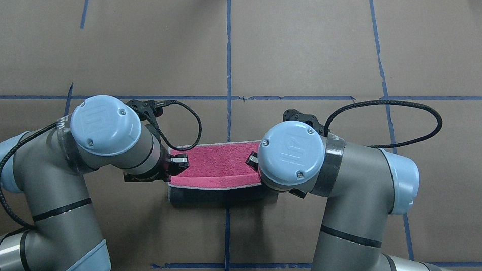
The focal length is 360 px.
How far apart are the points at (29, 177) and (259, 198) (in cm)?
47.8
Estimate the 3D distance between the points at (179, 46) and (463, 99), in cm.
74.2
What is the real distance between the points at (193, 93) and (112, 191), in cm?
30.5
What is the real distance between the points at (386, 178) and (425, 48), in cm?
68.9
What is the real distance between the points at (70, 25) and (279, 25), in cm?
57.3
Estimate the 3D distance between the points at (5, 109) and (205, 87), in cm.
49.8
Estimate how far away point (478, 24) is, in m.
0.981
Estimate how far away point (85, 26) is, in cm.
97.3
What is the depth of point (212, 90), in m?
0.902
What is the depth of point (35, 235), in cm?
45.9
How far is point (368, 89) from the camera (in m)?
0.905
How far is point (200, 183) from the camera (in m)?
0.766
